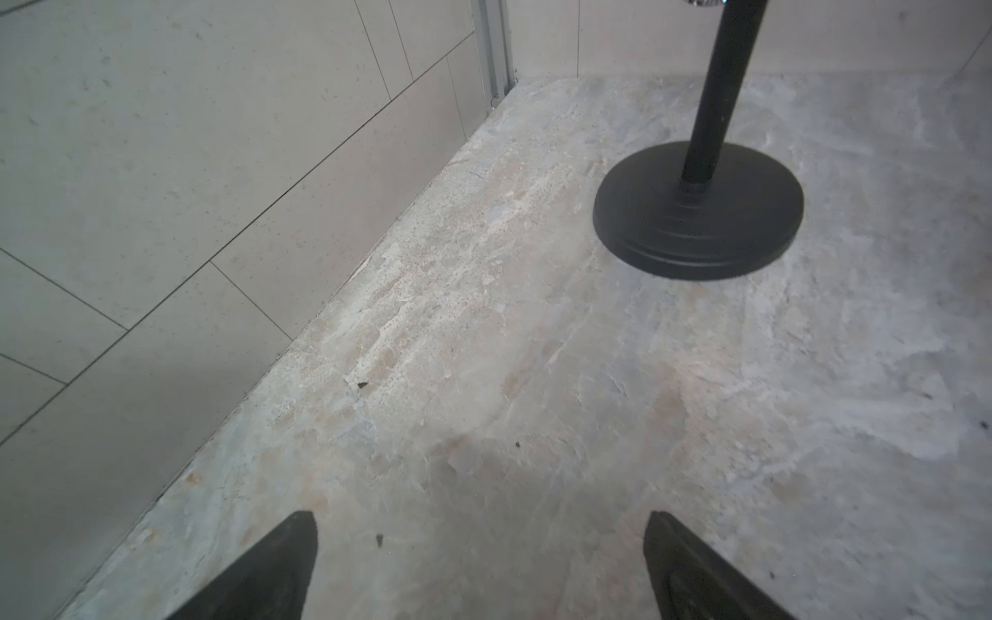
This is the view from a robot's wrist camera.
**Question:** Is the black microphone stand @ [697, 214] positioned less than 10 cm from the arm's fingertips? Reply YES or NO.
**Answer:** NO.

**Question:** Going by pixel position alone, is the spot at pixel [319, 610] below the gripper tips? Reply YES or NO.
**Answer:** YES.

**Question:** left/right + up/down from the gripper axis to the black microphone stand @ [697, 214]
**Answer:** 12.7 cm right; 5.1 cm up.

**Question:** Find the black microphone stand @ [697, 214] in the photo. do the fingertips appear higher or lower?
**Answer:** Lower.

